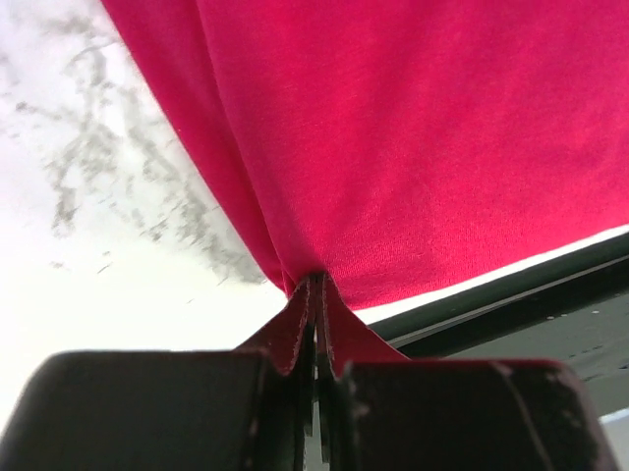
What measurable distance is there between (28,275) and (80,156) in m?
0.05

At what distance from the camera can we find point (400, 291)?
158 millimetres

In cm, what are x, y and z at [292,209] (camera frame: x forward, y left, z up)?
(13.0, 0.9, 0.9)

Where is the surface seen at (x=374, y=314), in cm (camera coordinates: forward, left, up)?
(17.1, -2.4, -3.4)

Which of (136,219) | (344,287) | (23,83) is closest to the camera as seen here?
(23,83)

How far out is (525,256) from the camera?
0.527 feet

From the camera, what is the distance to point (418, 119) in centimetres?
12.3

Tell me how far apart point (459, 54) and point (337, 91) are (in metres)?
0.04

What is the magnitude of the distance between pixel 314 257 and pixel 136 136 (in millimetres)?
70

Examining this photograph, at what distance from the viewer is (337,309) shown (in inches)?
4.26

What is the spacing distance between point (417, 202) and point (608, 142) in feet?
0.24

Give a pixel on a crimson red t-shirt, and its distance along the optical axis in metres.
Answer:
(413,137), 0.126 metres

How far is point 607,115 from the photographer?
133 millimetres

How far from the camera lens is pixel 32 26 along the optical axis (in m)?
0.10

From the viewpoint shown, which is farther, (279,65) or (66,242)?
(66,242)

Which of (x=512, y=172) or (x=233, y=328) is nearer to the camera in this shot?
(x=512, y=172)

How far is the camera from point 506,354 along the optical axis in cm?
20.1

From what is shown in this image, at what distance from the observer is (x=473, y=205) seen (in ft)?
0.47
